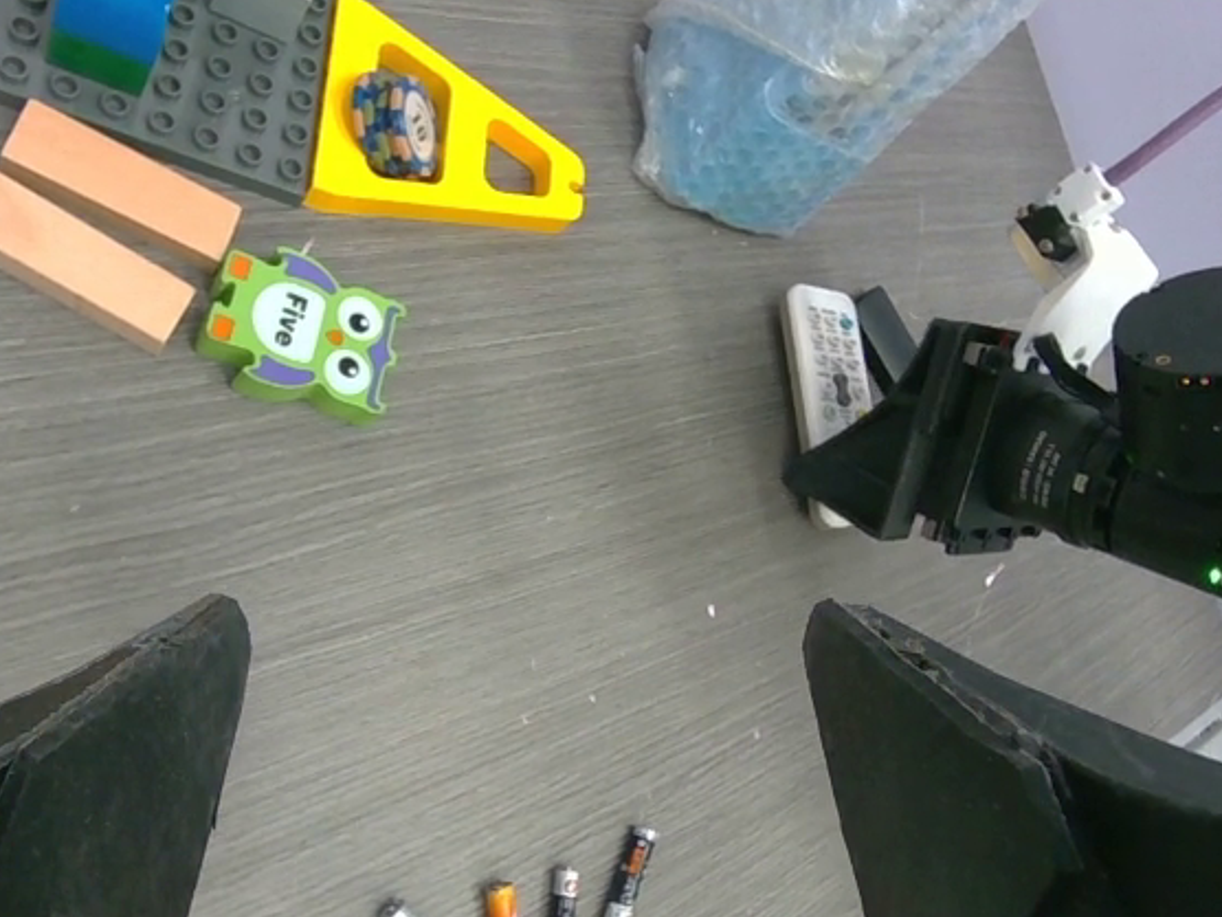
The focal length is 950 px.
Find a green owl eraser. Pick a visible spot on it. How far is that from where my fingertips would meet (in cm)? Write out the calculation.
Where the fingertips would meet: pixel (540, 614), depth ≈ 14.9 cm
Green owl eraser: pixel (297, 328), depth ≈ 34.6 cm
Forward = object depth − fingertip depth = 34.6 − 14.9 = 19.7 cm
Right of the fingertips ≈ -9.3 cm
Down from the fingertips ≈ -8.0 cm
Total distance = √(forward² + right² + down²) = √(19.7² + (-9.3)² + (-8.0)²) = 23.2 cm
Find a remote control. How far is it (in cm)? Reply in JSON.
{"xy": [829, 372], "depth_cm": 50.3}
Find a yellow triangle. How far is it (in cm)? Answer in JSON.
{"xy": [370, 45], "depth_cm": 39.4}
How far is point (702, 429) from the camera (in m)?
0.472
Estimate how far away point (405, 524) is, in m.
0.372
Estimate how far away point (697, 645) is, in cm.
44.0
